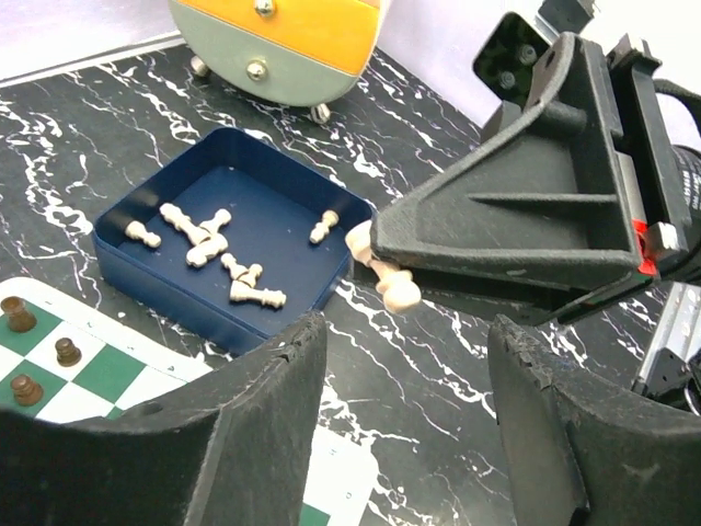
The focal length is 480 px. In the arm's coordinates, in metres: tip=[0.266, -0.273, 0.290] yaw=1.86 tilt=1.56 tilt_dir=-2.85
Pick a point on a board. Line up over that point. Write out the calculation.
Board: pixel (129, 369)
Going straight down, the gripper lands at: (405, 323)
Gap right in the image ≈ -0.129 m
Gap up in the image ≈ 0.088 m, ignoring height (the point only appears below the landing spot because of the viewpoint)
Image right, in the arm's axes = (cos(yaw), sin(yaw)) = (cos(1.86), sin(1.86)) = (-0.285, 0.958)
Image up, in the arm's axes = (-sin(yaw), cos(yaw)) = (-0.958, -0.285)
Move = gap right * image right + gap up * image up = -0.129 * (-0.285, 0.958) + 0.088 * (-0.958, -0.285) = (-0.048, -0.149) m
New position = tip + move = (0.266, -0.273) + (-0.048, -0.149) = (0.218, -0.422) m
Distance to move = sqrt((-0.048)^2 + (-0.149)^2) = 0.157 m
Lined up before the move (within 0.02 m)? 0.157 >= 0.02, so no
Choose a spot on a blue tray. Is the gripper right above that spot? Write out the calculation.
Blue tray: pixel (229, 174)
Going straight down, the gripper lands at: (405, 323)
Gap right in the image ≈ -0.110 m
Gap up in the image ≈ 0.319 m
Image right, in the arm's axes = (cos(yaw), sin(yaw)) = (cos(1.86), sin(1.86)) = (-0.285, 0.958)
Image up, in the arm's axes = (-sin(yaw), cos(yaw)) = (-0.958, -0.285)
Move = gap right * image right + gap up * image up = -0.110 * (-0.285, 0.958) + 0.319 * (-0.958, -0.285) = (-0.274, -0.196) m
New position = tip + move = (0.266, -0.273) + (-0.274, -0.196) = (-0.008, -0.469) m
Distance to move = sqrt((-0.274)^2 + (-0.196)^2) = 0.337 m
Lined up (within 0.02 m)? 0.337 >= 0.02, so no
